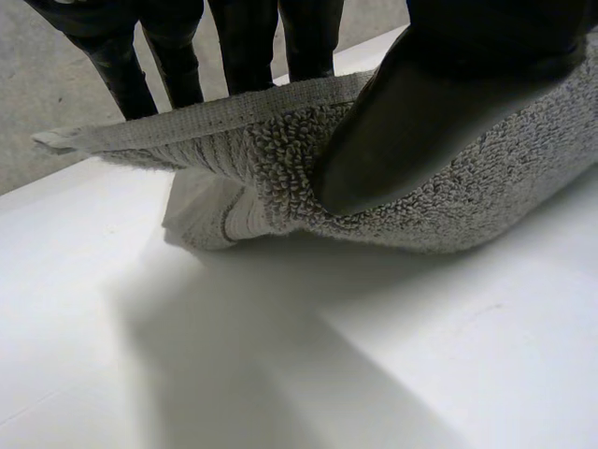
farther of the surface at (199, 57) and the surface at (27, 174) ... surface at (199, 57)
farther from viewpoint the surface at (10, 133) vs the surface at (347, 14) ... surface at (347, 14)
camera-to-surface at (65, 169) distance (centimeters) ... 59.9
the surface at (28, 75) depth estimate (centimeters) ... 56.1
